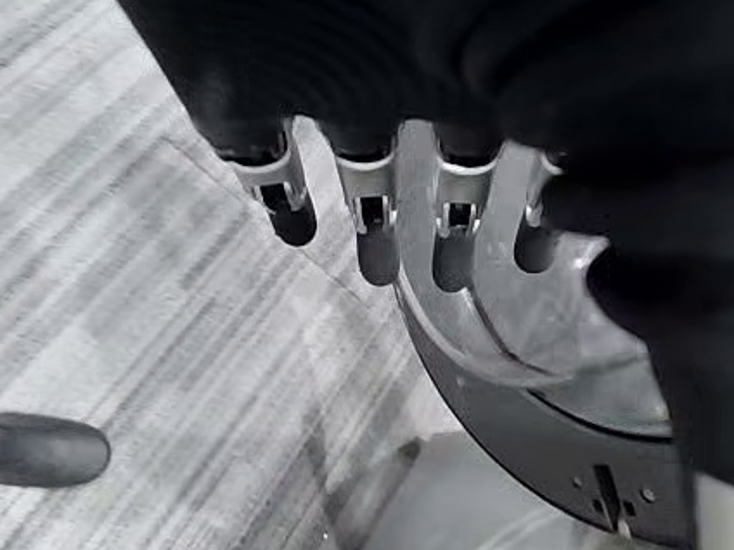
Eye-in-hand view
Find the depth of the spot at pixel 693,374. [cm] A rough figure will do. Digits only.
6
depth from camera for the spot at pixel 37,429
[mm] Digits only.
463
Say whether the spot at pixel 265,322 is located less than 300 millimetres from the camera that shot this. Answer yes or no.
no
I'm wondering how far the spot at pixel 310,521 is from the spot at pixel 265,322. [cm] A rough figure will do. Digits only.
21
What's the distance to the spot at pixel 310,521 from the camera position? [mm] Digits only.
536
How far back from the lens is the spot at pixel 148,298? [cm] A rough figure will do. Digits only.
54
